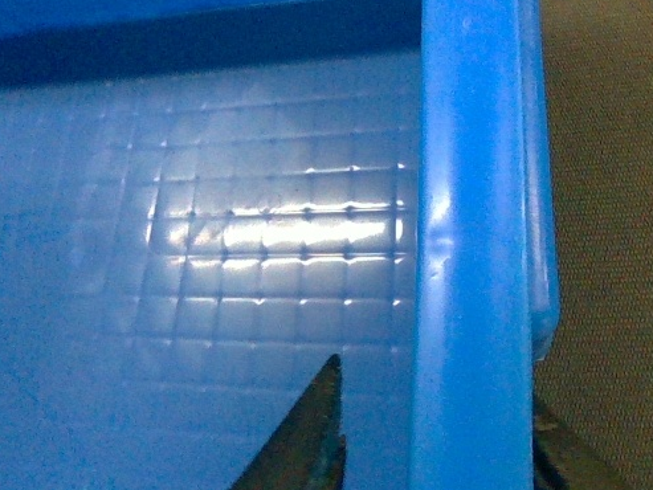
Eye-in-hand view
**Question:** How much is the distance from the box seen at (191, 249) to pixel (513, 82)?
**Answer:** Approximately 20.9 centimetres

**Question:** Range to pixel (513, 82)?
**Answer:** Approximately 7.5 centimetres

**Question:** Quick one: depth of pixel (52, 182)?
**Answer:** Approximately 29.4 centimetres

